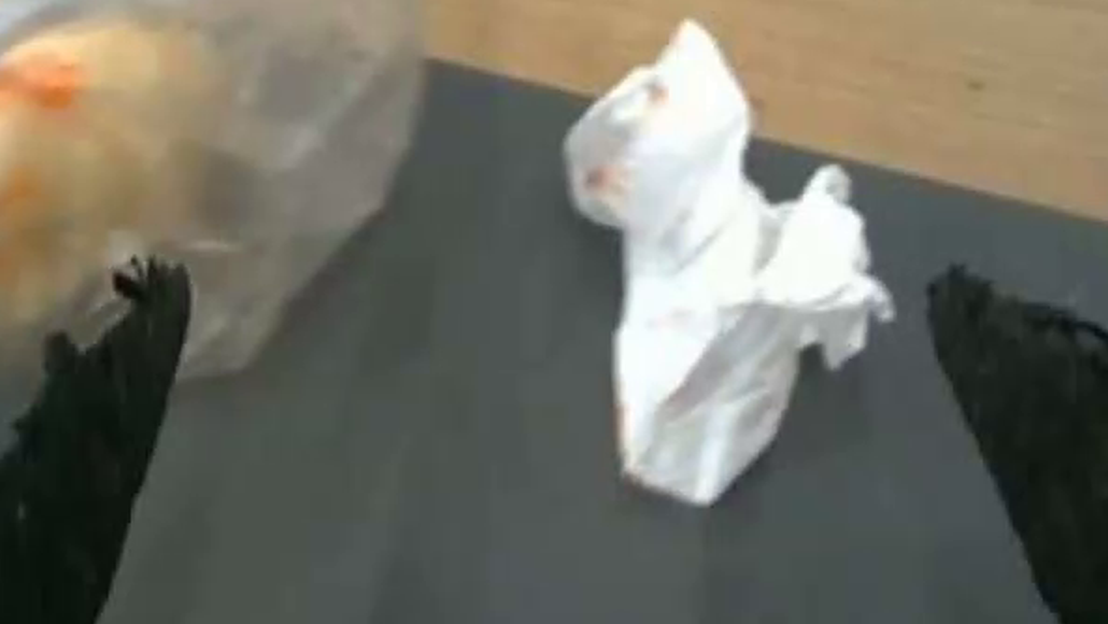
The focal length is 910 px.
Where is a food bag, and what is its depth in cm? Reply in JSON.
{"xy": [98, 96], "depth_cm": 15.3}
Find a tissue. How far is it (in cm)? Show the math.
Pixel: (724, 283)
Endpoints: (565, 149), (794, 382)
Apparent size = √((794 - 565)² + (382 - 149)²) = 327 px
True size ≈ 7.0 cm
Depth = focal length · true size / apparent size = 910 · 7.0 / 327 = 19.5 cm
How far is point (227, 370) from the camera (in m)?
0.19
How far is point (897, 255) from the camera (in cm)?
23.7
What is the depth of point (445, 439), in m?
0.19
